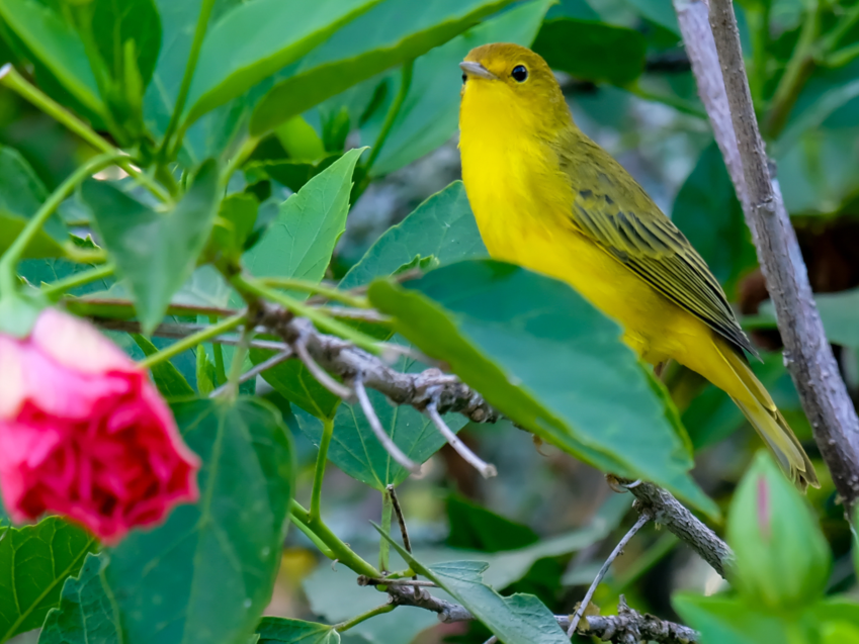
Determine the length of the green leaf at (543, 367).
roughly 79mm
Determine the length of the flower bud at (776, 542).
roughly 28mm
Does the flower bud at (776, 542) fit in 30mm of space side to side? Answer yes or no.
yes
